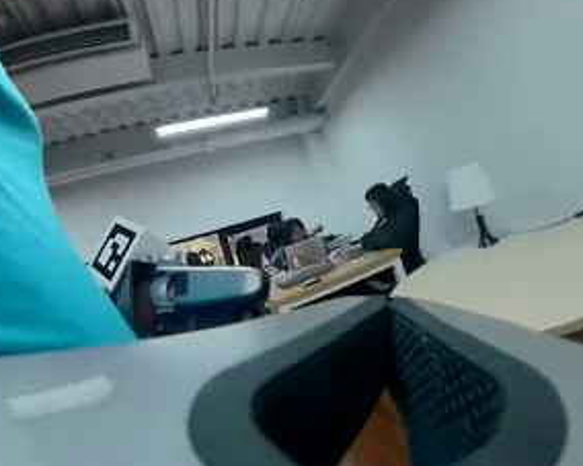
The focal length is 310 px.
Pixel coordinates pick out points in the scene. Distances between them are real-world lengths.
Let me check the distance from point (x=569, y=68) to point (x=146, y=286). Approx. 200 cm
Which is closer: point (x=382, y=306), point (x=569, y=68)? Point (x=382, y=306)
Can you estimate how far point (x=454, y=405) is from point (x=501, y=177)? Approx. 233 cm
So how far away from us is point (x=146, y=286) in this picture? Approx. 30 cm
distance point (x=549, y=52) and point (x=382, y=306) Approx. 202 cm
is point (x=438, y=118) more distant from the lens than point (x=454, y=405) Yes
Is point (x=501, y=177) at less than 79 cm from the camera? No
Please tell me the depth of point (x=549, y=52) as seen from the camera. Approx. 115 cm
